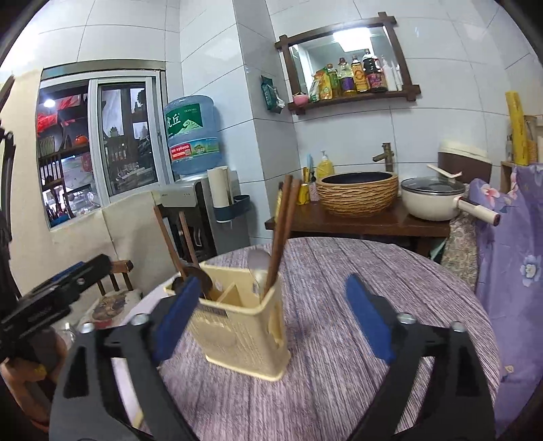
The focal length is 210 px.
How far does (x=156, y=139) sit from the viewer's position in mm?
982

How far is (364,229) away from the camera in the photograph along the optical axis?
2.320 ft

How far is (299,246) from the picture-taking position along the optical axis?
0.64 meters

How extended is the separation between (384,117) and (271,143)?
62.6 cm

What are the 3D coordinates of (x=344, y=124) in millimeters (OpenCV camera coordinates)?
(402, -527, 1027)

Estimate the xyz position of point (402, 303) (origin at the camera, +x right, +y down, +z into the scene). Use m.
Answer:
(0.245, 0.158, 0.315)

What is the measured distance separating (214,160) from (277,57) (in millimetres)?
793

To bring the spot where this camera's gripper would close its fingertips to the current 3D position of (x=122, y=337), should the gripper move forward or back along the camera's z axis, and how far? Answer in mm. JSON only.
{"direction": "back", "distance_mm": 71}

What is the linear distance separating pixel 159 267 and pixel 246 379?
954 millimetres

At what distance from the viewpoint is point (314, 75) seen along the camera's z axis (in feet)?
3.11

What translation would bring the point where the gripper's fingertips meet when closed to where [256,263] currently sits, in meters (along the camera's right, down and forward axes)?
(-0.019, 0.014, 0.106)

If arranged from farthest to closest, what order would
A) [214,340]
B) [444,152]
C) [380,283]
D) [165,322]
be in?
[444,152], [380,283], [214,340], [165,322]

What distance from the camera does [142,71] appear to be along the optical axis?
0.79 meters

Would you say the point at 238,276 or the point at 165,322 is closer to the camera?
the point at 165,322

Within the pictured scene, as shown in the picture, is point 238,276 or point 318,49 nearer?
point 238,276

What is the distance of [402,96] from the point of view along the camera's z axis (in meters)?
0.77

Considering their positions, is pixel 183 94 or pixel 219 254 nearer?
pixel 219 254

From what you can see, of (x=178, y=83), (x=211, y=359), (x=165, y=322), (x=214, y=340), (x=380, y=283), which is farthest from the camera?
(x=178, y=83)

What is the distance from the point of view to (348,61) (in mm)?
863

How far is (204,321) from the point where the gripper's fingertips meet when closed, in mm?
148

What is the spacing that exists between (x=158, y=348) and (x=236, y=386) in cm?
24.9

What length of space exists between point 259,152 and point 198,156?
28.3 centimetres

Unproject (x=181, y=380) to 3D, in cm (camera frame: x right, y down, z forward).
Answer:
(-14.3, 25.3, 23.0)

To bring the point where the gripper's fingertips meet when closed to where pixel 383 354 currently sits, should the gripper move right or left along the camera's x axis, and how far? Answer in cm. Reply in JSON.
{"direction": "right", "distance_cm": 4.5}

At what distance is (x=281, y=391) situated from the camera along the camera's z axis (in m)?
0.21

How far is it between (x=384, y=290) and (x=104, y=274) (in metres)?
0.45

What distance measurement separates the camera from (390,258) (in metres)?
0.47
